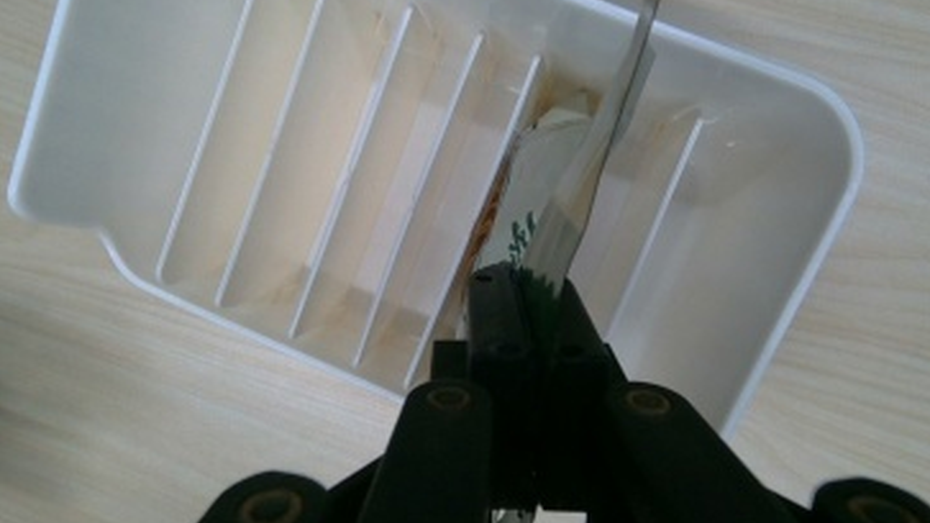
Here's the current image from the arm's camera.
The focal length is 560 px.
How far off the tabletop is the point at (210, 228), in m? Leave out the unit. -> 0.045
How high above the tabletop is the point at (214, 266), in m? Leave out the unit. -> 0.035
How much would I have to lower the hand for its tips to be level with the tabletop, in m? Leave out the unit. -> 0.140
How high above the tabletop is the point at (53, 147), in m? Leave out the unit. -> 0.085
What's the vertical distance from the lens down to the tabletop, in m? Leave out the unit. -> 0.251
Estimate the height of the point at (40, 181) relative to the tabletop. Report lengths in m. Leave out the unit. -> 0.085
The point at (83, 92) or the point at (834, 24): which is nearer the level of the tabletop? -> point at (834, 24)
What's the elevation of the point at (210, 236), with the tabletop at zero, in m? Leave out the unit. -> 0.044
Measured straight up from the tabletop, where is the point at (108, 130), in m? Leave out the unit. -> 0.066
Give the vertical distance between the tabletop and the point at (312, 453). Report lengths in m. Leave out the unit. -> 0.000
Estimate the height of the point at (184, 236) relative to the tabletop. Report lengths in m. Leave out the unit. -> 0.055
